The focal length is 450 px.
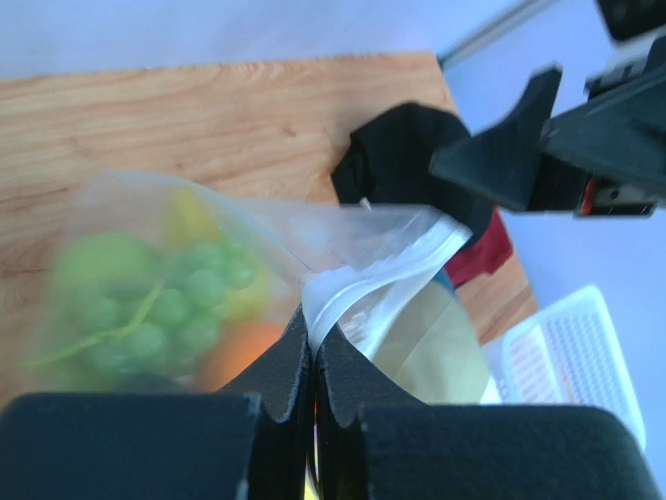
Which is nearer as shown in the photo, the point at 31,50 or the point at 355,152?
the point at 31,50

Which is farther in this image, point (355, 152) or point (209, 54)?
point (355, 152)

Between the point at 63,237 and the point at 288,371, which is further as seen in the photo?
the point at 63,237

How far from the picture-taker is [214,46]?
1.437 feet

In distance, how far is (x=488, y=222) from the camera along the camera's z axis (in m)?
0.673

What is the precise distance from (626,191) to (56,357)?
0.376m

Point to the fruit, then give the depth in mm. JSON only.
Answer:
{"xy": [148, 302], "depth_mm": 336}

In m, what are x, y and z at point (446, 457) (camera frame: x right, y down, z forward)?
(0.008, 0.014, 0.031)

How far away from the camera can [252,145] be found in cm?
47.8

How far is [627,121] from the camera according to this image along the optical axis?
0.195 meters

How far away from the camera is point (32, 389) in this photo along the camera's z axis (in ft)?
0.986

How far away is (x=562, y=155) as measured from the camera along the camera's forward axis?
0.192 m

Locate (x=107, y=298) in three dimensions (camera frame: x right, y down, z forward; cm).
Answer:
(-17.1, 3.7, 33.2)

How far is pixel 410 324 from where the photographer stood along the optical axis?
0.407 metres

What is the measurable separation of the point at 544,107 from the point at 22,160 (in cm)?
37.6

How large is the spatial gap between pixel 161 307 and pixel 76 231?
9.2 centimetres

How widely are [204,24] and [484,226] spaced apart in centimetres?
46.0

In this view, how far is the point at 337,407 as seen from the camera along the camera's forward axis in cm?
7.1
